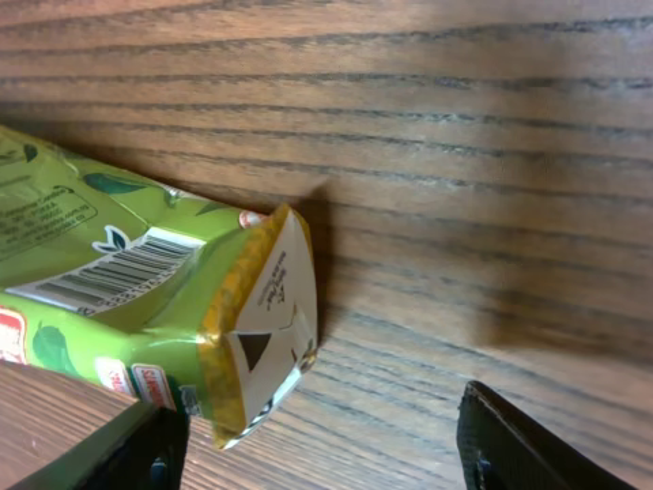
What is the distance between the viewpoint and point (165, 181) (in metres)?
0.13

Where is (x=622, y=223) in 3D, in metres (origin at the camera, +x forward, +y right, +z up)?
(0.093, 0.062, 0.004)

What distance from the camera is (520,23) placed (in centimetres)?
8.9

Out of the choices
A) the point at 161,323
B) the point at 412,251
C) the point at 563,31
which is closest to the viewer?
the point at 161,323

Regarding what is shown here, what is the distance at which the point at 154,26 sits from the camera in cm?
11.8

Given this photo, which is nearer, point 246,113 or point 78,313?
point 78,313

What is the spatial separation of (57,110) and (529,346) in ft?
0.50

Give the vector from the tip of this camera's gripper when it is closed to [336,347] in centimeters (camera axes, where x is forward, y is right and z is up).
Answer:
(3.1, 0.4, 0.5)

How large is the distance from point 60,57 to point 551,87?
5.33 inches

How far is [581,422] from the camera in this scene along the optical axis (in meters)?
0.11

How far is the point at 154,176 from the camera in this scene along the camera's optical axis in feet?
0.43

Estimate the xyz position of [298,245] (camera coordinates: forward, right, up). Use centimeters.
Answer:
(9.5, -0.6, 0.0)

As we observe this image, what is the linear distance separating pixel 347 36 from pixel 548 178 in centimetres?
5.5

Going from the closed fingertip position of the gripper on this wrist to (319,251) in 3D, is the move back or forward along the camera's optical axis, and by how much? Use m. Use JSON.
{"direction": "forward", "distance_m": 0.024}

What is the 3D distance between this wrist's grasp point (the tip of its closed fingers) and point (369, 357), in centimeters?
3.1

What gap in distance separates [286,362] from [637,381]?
0.08 metres

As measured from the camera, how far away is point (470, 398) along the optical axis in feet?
0.29

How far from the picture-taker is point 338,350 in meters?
0.13

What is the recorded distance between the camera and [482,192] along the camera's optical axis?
10.1 centimetres

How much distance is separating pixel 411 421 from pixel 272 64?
0.10 m

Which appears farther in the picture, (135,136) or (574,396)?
(135,136)

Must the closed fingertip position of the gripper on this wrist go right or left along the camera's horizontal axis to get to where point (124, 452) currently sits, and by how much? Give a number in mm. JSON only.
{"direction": "left", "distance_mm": 30}

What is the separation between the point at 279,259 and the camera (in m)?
0.09

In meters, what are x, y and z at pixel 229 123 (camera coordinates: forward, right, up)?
(0.118, -0.026, 0.033)

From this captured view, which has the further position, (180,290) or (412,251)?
(412,251)

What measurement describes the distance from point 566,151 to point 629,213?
18 millimetres

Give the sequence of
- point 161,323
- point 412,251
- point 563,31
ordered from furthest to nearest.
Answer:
point 412,251 > point 563,31 > point 161,323
